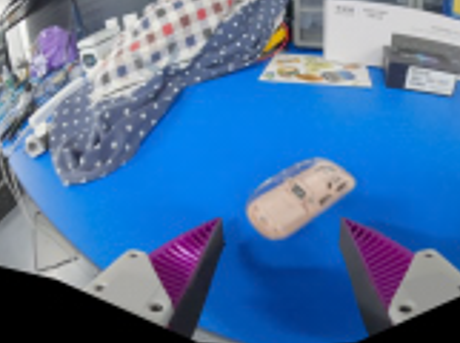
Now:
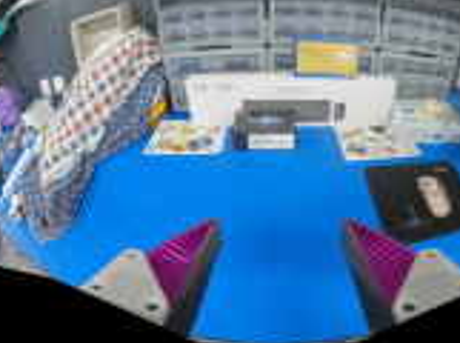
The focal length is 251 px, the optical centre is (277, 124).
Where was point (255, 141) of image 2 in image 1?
[414, 77]
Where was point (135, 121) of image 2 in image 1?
[251, 40]
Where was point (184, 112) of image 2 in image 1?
[307, 48]
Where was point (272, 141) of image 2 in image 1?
[433, 80]
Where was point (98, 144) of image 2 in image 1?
[192, 60]
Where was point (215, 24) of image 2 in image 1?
out of view
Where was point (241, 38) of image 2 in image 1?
out of view
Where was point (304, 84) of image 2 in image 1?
[457, 27]
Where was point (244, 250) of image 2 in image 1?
[444, 201]
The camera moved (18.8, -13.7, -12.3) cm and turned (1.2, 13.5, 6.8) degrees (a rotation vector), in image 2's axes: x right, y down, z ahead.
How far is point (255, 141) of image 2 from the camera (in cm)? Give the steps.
Match in image 1: (414, 77)
Lens distortion: too large to triangulate
Depth ~ 57.4 cm
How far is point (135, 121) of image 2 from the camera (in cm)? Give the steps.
Match in image 1: (251, 40)
Lens distortion: too large to triangulate
Depth ~ 58.2 cm
